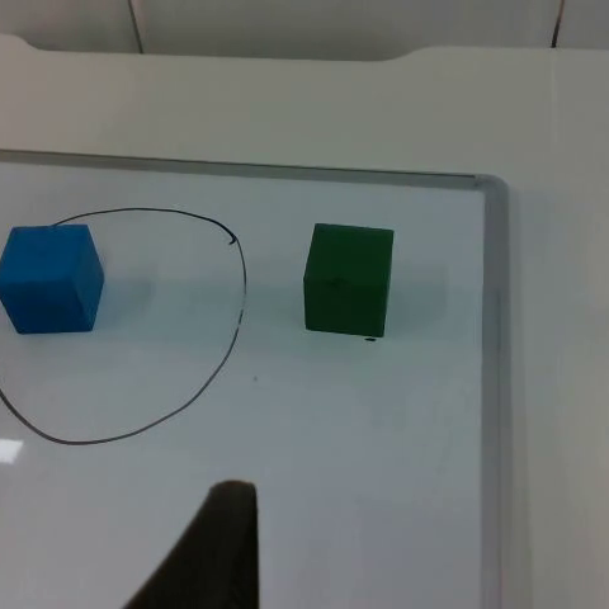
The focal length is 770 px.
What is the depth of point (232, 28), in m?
0.76
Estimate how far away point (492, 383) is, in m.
0.46
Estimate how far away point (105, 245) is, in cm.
56.2
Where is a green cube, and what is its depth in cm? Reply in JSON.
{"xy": [349, 278], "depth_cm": 45.1}
